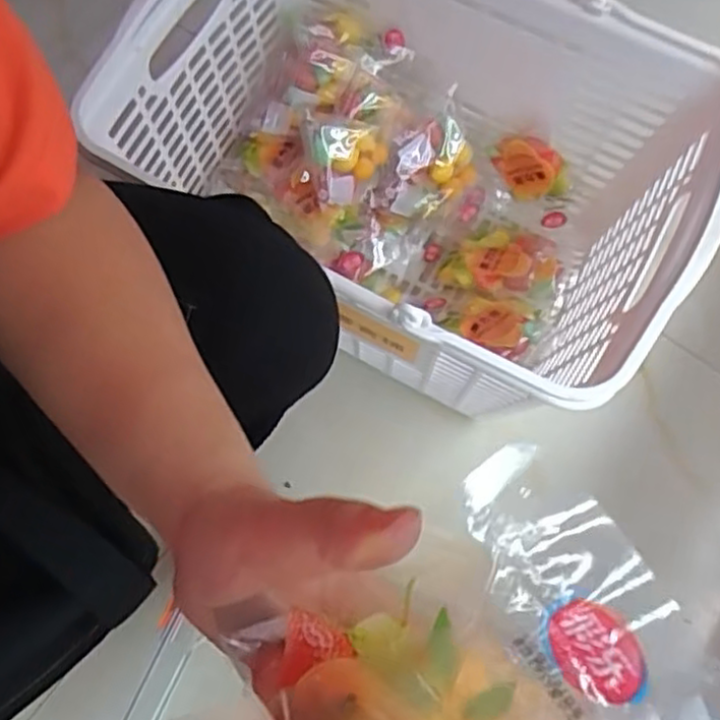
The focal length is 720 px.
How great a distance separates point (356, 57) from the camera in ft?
2.137

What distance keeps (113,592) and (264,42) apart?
0.524 metres

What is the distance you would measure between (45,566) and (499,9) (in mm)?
531

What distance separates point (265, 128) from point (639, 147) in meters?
0.336

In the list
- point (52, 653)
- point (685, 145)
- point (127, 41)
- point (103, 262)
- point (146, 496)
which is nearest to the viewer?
point (146, 496)

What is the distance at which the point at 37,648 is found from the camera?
36.3cm

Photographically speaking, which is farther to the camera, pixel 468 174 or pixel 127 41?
pixel 468 174

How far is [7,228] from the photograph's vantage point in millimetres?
285

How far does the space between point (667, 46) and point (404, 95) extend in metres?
0.232

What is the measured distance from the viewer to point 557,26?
0.576 meters

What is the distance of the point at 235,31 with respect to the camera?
2.087 ft

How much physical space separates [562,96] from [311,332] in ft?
1.275

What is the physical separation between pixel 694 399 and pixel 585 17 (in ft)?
1.194

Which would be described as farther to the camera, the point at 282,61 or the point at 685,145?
the point at 282,61

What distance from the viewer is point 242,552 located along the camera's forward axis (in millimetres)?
196

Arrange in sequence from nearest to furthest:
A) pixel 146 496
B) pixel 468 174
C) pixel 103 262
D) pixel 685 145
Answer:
1. pixel 146 496
2. pixel 103 262
3. pixel 685 145
4. pixel 468 174

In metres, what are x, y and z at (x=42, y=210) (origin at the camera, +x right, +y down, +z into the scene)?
(-0.130, -0.061, 0.286)

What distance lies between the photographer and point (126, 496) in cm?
26.6

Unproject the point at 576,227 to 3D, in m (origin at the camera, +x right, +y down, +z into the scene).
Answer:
(0.210, -0.129, 0.712)

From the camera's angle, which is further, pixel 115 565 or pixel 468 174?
pixel 468 174

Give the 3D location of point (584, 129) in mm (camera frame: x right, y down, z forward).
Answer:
(195, -201, 640)

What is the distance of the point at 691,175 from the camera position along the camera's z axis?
0.547 metres

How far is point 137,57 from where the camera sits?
1.760ft
